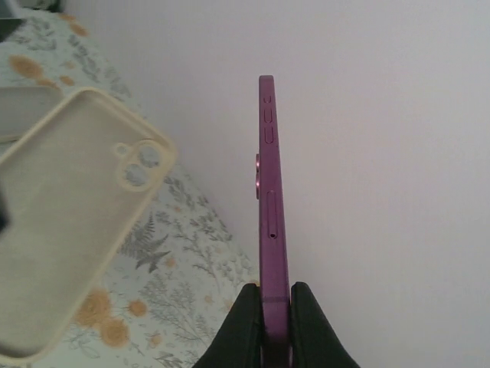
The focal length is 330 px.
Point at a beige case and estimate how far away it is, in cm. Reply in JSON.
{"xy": [76, 178], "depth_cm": 19.4}
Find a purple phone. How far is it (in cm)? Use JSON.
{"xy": [275, 281], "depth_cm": 8.6}
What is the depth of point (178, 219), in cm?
52.8
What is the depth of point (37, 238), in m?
0.172
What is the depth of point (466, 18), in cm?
34.8
